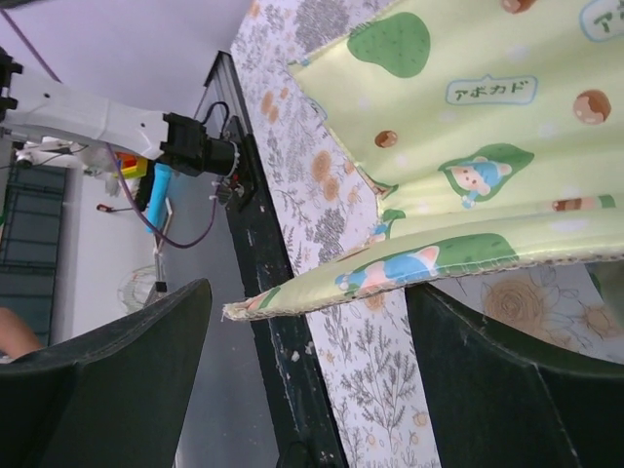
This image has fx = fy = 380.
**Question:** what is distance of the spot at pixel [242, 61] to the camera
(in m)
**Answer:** Its depth is about 0.74 m.

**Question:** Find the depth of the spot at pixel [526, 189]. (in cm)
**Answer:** I'd say 24 cm.

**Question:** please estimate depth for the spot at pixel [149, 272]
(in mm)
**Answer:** 2127 mm from the camera.

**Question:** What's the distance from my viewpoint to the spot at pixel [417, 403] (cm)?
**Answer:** It's 33 cm away.

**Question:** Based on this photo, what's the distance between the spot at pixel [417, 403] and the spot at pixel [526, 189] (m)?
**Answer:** Close to 0.20 m.

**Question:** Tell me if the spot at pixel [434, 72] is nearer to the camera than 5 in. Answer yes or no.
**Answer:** no

